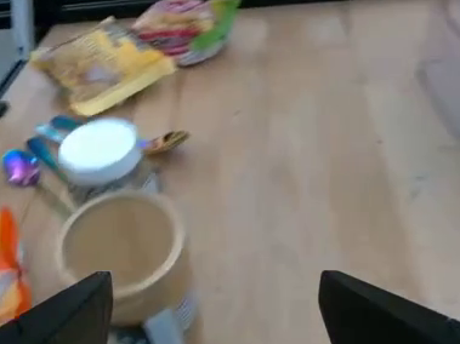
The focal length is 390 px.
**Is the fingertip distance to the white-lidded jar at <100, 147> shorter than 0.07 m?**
No.

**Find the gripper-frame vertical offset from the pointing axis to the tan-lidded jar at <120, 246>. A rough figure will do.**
1 in down.

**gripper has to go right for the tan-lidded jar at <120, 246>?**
No.

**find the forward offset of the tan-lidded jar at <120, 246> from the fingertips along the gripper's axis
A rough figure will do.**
Around 3 in.

